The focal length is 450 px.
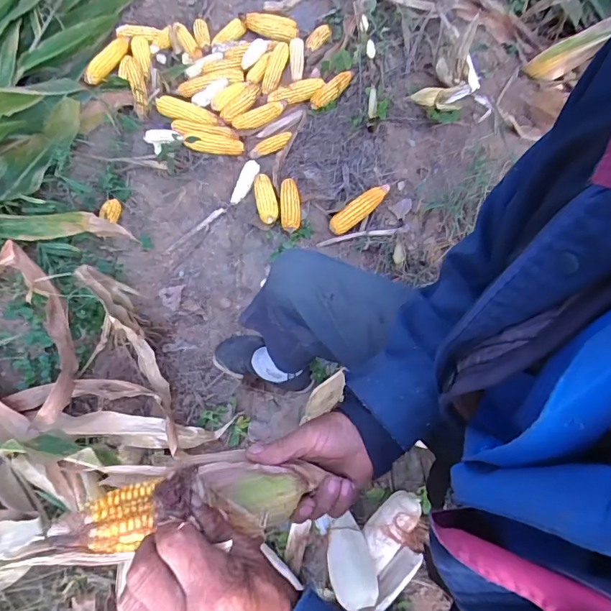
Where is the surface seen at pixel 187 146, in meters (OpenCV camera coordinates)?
(-0.353, -0.478, 1.355)

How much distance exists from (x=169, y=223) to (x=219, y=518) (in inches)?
43.75

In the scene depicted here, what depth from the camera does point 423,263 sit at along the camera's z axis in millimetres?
1086

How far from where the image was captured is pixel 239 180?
132.7 centimetres

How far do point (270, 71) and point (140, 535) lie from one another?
5.044 ft

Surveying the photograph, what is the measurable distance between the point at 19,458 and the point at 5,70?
119.8 cm

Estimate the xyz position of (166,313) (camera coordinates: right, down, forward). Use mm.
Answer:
(-351, 19, 1139)

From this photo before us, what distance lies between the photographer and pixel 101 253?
1.231 m

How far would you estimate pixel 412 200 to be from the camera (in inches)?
46.71

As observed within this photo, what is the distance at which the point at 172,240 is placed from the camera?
1.267 m

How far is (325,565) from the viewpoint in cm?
84.4

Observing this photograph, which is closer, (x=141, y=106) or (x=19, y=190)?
(x=19, y=190)

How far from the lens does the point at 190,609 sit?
253 millimetres

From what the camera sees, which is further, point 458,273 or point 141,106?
point 141,106

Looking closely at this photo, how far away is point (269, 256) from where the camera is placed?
123.7cm

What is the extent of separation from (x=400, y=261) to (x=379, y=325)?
0.537 m

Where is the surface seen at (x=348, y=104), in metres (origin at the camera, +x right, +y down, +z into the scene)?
(0.140, -0.646, 1.451)

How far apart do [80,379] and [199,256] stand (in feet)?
1.451

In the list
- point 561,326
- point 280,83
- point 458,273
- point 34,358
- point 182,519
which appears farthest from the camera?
point 280,83

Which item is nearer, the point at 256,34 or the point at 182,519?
the point at 182,519

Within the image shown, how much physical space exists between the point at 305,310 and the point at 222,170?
91.2 cm

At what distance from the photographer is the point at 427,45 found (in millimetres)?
1420

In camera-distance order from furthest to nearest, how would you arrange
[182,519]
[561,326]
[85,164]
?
[85,164]
[182,519]
[561,326]
